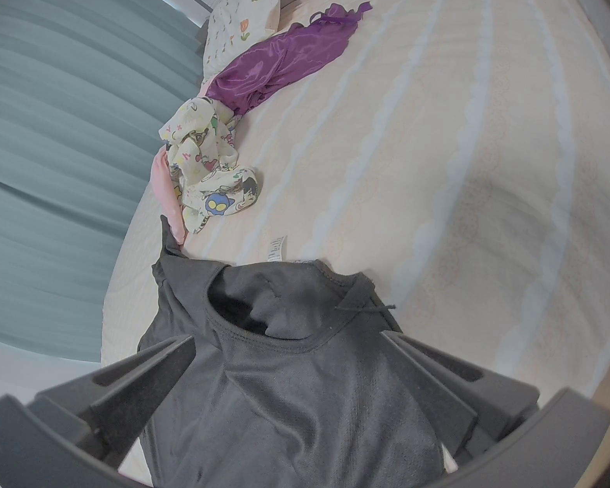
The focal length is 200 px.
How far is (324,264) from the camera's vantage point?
16.0cm

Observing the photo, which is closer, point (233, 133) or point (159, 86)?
point (233, 133)

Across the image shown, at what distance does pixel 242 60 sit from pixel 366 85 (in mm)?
231

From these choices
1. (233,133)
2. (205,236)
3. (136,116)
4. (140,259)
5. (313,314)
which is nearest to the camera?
(313,314)

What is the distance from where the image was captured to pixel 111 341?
59.0 centimetres

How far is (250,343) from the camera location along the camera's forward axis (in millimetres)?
154

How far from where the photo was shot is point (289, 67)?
0.835ft

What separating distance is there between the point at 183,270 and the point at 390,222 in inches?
9.78

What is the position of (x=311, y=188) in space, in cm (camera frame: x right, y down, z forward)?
(0.6, -5.4, 19.0)

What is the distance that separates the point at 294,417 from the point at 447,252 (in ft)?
0.51

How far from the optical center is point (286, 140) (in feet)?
0.78

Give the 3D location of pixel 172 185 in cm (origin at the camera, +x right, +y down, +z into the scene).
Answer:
(-20.9, -9.4, 27.2)

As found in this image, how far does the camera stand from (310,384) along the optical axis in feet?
0.43

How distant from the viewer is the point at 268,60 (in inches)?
9.95

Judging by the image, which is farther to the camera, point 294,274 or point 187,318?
point 187,318

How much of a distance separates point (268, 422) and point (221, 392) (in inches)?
2.85

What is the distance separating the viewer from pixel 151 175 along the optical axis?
0.27m

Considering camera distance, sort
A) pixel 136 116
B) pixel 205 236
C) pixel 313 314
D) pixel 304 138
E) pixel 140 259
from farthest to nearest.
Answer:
pixel 136 116
pixel 140 259
pixel 205 236
pixel 304 138
pixel 313 314

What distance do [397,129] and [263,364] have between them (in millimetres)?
229

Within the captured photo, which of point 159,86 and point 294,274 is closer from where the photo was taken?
point 294,274

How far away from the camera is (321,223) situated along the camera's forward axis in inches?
6.76

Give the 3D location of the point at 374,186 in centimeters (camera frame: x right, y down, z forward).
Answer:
(5.5, -4.4, 15.3)

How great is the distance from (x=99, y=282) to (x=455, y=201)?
216.0 cm
